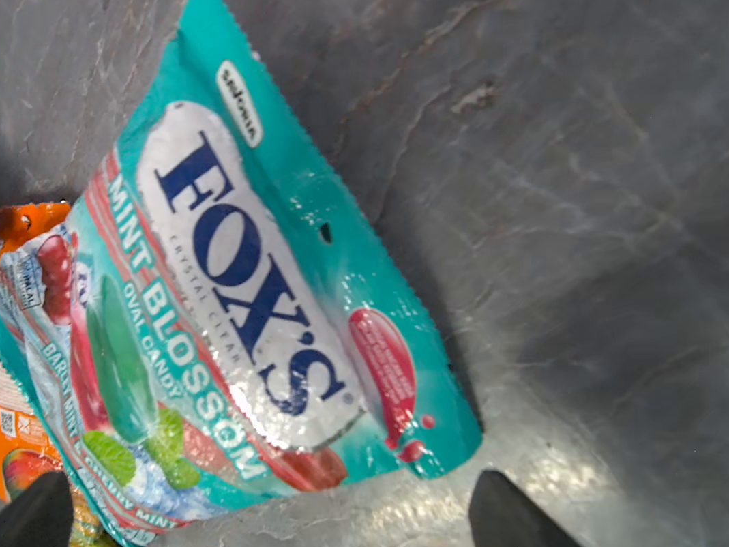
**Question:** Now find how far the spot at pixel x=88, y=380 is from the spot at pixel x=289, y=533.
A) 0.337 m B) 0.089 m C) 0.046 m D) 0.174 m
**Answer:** B)

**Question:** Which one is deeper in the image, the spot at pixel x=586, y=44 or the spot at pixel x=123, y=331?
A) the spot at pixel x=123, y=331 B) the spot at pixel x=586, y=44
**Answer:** A)

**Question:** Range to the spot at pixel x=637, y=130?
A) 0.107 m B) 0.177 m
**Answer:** A)

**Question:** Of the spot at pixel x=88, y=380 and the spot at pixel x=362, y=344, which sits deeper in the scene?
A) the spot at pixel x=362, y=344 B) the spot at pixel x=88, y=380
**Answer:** B)

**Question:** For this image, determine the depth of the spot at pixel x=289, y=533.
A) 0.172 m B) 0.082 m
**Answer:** A)

